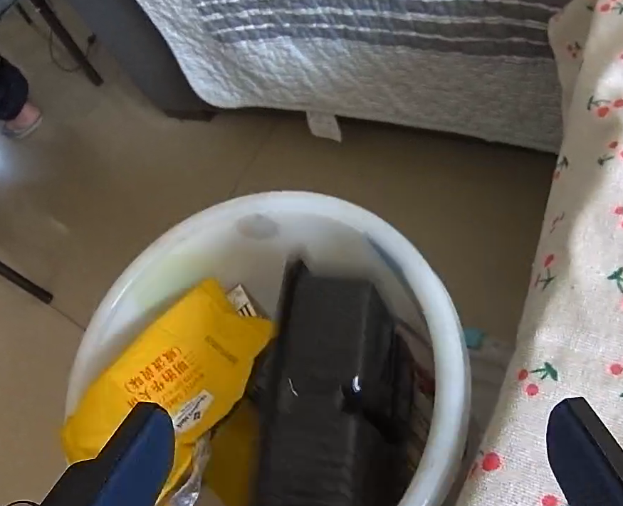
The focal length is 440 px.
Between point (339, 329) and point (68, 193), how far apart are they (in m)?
0.885

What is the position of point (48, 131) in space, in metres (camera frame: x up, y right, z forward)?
(0.290, -0.642, 1.125)

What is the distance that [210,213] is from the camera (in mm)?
248

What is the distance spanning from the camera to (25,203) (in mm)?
993

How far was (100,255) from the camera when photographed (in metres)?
0.785

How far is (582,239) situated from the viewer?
161 mm

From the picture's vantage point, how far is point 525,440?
0.455ft

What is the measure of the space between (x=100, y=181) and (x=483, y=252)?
68.8cm

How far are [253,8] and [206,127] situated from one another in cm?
37.0

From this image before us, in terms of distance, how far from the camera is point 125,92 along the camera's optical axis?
3.403 feet

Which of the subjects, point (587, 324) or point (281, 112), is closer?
point (587, 324)

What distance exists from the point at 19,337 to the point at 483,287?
0.730 m

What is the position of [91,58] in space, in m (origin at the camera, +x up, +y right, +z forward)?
(0.503, -0.584, 1.212)

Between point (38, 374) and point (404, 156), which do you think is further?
point (38, 374)

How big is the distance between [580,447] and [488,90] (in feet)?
1.274

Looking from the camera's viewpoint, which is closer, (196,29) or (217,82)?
(196,29)

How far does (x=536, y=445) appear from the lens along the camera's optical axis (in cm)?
13.6

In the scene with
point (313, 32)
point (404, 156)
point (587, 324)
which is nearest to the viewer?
point (587, 324)

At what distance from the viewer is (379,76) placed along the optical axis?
482 millimetres

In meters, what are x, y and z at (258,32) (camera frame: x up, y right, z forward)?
(0.230, -0.059, 0.512)

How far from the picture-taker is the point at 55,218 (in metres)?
0.903

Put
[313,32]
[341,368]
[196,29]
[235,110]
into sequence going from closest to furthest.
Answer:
[341,368]
[313,32]
[196,29]
[235,110]

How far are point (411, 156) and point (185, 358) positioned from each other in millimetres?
451
